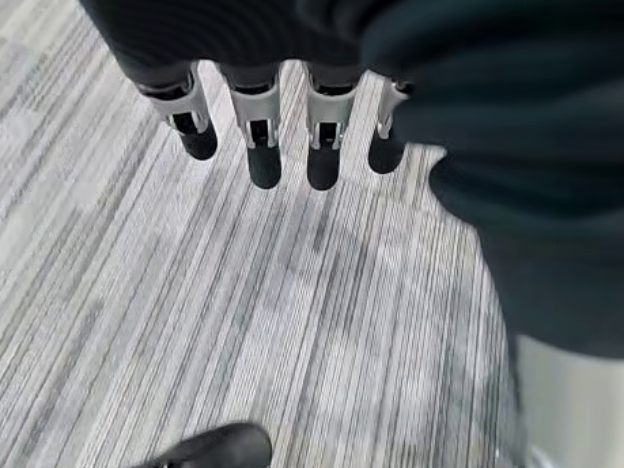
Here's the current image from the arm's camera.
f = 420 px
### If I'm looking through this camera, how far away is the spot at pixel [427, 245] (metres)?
I'd say 0.594 metres.

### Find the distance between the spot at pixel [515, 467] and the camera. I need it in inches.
The camera is 20.7 inches from the spot at pixel [515, 467].

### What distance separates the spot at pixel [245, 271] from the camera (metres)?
Looks like 0.507 metres.

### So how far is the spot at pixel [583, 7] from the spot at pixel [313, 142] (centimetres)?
About 12.6 centimetres, straight-line.

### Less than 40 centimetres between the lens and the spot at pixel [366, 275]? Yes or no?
No.

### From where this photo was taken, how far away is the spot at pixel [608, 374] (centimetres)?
6.8 centimetres, roughly.

